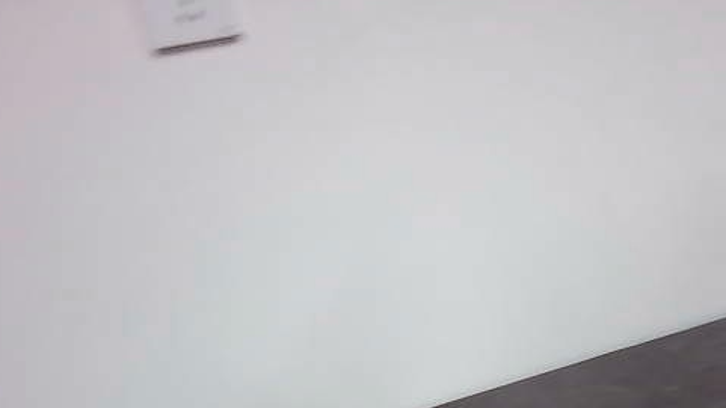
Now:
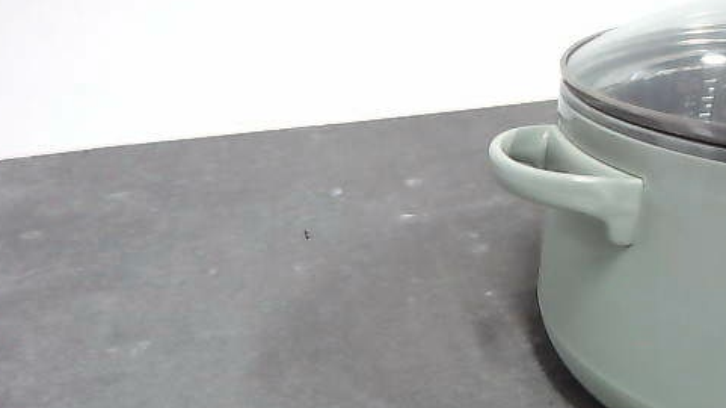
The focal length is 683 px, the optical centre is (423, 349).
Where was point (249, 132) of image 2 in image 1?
out of view
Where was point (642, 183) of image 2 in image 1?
out of view
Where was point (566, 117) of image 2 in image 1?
out of view
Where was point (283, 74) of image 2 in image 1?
out of view
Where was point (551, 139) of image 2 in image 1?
out of view
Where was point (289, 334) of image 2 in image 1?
out of view
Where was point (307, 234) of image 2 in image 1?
out of view
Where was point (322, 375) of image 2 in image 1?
out of view
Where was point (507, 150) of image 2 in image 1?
out of view
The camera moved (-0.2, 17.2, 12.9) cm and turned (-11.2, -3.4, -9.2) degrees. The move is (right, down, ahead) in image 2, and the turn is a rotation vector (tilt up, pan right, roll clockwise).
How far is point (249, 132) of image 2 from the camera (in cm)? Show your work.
Match in image 1: out of view, so can't triangulate
Estimated depth: about 72.6 cm
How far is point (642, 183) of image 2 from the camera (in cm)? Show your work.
Match in image 1: out of view, so can't triangulate
Estimated depth: about 24.2 cm
